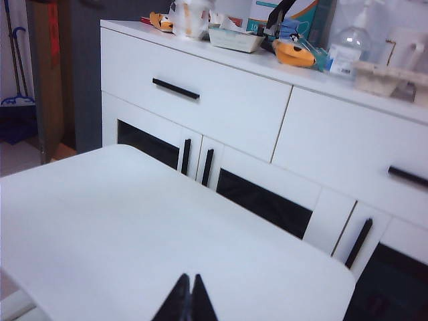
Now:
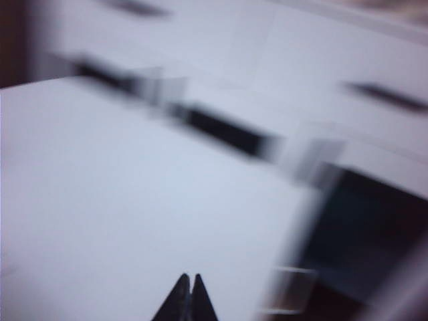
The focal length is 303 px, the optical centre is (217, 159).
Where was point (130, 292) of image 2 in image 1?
out of view
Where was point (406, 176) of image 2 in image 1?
out of view
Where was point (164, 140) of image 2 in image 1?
[211, 209]
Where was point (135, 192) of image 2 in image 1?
[182, 268]
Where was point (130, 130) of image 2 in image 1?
[181, 198]
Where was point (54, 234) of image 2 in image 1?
[111, 310]
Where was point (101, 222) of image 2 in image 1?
[151, 299]
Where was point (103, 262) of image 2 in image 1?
out of view
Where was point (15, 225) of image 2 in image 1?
[80, 298]
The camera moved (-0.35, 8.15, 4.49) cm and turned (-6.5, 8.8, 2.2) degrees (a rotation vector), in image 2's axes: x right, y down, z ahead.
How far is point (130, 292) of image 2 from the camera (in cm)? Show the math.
Match in image 1: out of view, so can't triangulate
Depth by eye ~ 36.2 cm
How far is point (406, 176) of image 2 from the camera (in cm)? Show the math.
Match in image 1: out of view, so can't triangulate
Depth by eye ~ 60.2 cm
